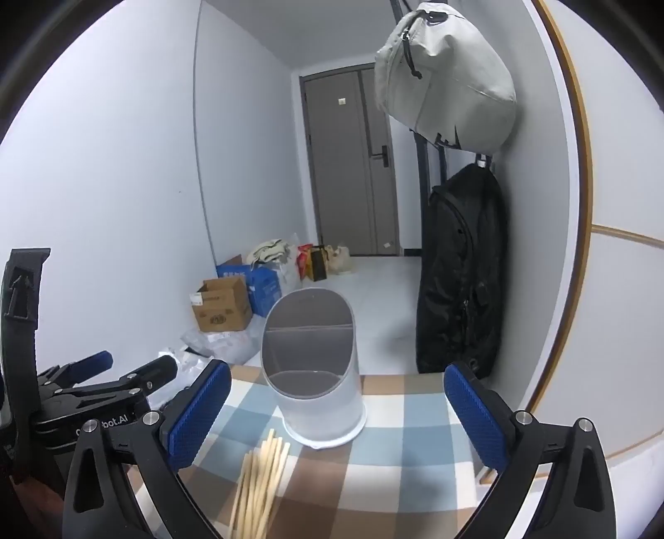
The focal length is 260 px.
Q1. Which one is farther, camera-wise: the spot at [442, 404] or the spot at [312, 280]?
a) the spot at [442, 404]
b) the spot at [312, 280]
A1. b) the spot at [312, 280]

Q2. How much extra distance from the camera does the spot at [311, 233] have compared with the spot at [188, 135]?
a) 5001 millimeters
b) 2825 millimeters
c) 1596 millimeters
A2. c) 1596 millimeters

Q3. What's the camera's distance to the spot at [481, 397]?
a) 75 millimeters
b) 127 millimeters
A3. a) 75 millimeters

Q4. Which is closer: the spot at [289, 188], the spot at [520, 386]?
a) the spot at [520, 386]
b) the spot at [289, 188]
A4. a) the spot at [520, 386]

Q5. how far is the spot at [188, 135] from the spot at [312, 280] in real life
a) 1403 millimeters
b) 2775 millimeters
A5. a) 1403 millimeters

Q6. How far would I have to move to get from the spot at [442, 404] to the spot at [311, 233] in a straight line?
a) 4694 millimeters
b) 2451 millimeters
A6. b) 2451 millimeters

